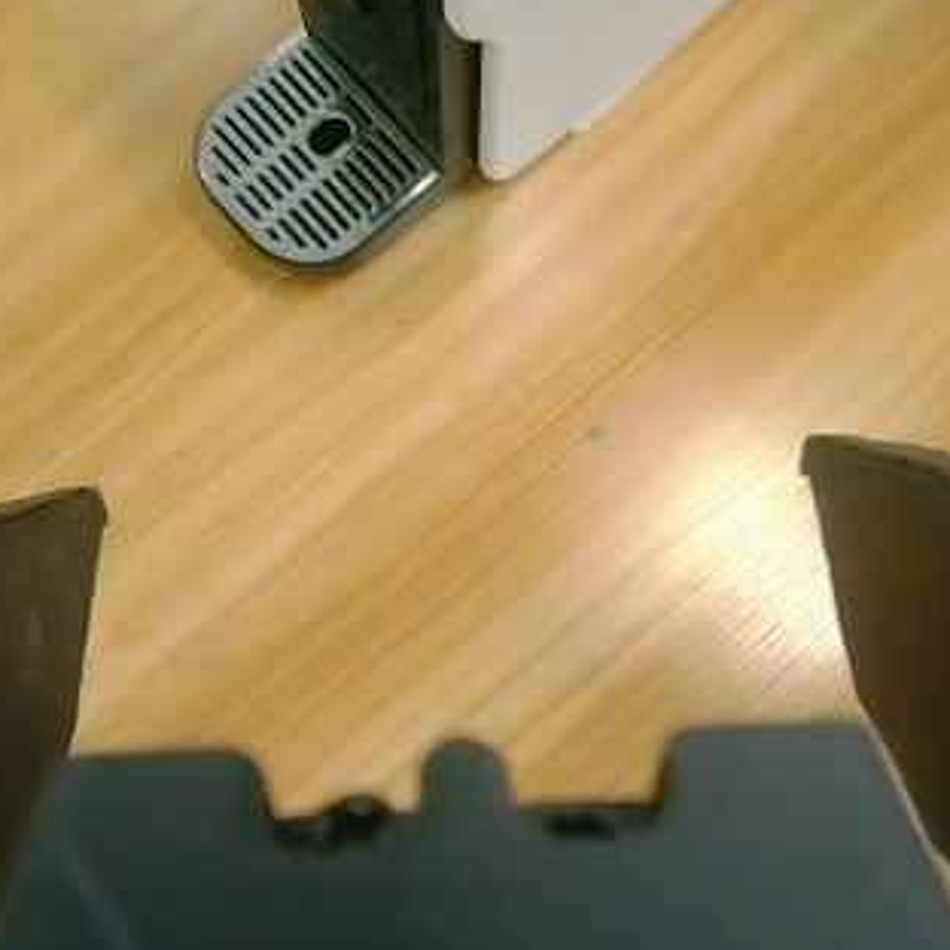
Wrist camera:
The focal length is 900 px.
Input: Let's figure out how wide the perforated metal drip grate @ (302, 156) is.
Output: 8.4cm
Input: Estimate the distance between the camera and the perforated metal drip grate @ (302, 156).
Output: 36.3cm
